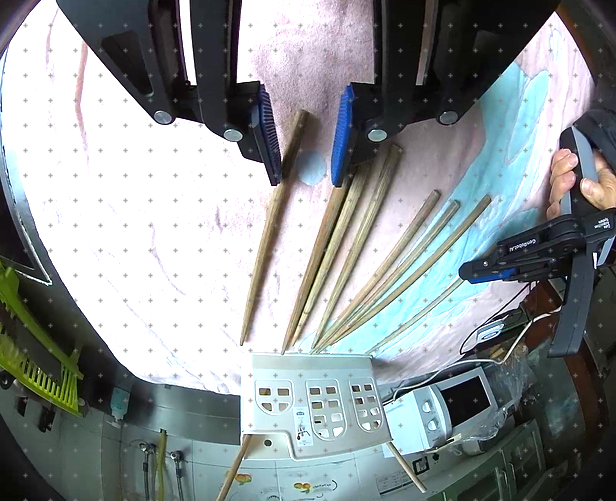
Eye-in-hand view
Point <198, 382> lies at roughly 343 mm from the camera.
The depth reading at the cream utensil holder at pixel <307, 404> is 232 mm.
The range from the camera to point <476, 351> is 568 mm.
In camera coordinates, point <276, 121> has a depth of 116 mm.
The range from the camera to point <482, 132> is 127 mm.
